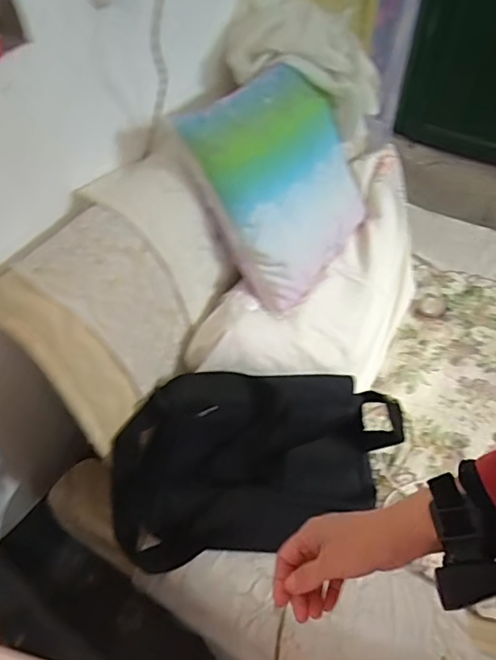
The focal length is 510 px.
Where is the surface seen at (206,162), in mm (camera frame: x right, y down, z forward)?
(-65, -262, 795)

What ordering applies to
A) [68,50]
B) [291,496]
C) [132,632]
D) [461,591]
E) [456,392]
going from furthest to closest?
[132,632]
[456,392]
[291,496]
[68,50]
[461,591]

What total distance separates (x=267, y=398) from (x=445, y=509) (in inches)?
16.39

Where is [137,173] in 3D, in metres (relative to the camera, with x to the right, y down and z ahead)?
(-0.174, -0.247, 0.802)

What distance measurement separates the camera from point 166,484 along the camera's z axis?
0.820 m

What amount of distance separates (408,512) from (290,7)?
0.848 meters

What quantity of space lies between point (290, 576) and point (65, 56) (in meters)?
0.727

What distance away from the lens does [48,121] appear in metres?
0.778

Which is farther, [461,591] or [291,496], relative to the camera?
[291,496]

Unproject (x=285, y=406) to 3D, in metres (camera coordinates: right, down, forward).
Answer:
(0.060, 0.122, 0.815)

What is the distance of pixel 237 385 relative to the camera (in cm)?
80.3

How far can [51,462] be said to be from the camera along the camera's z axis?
3.167 ft

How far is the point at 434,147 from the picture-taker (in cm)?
207.4

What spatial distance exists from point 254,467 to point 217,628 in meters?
0.241

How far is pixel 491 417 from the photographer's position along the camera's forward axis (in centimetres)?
103.1

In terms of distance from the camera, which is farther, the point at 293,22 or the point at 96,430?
the point at 293,22

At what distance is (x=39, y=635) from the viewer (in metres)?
0.474

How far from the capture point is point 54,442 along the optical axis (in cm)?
95.7

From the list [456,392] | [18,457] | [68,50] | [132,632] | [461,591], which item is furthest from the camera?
[132,632]

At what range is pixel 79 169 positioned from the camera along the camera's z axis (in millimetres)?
843

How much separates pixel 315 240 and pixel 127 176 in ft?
1.132

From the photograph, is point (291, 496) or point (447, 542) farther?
point (291, 496)

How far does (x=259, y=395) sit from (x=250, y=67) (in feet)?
1.864
